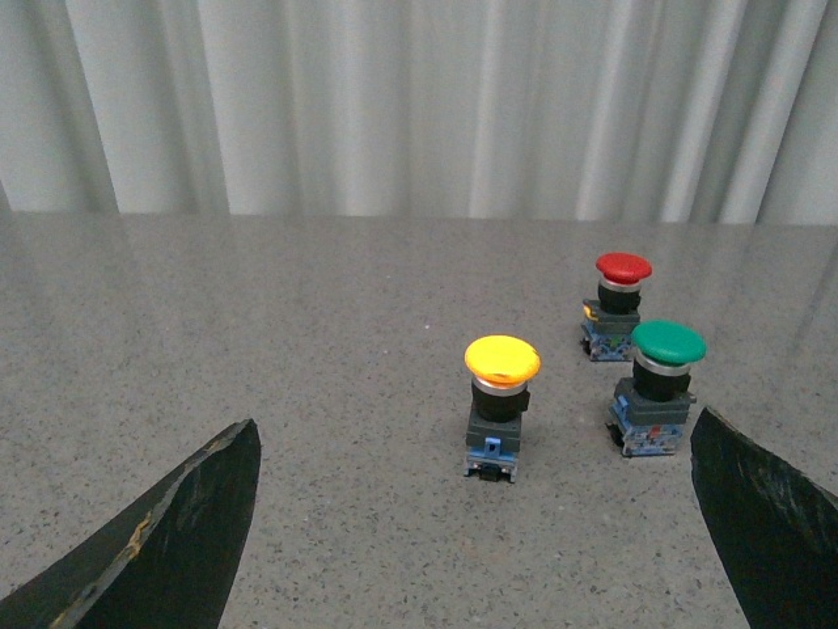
in this photo, which way does the green-capped button located at (668, 341) have to slide to end up at the yellow cap located at (504, 361): right or left? left
Check this for me: is the yellow cap located at (504, 361) narrower than 7 centimeters? (yes/no) Yes.
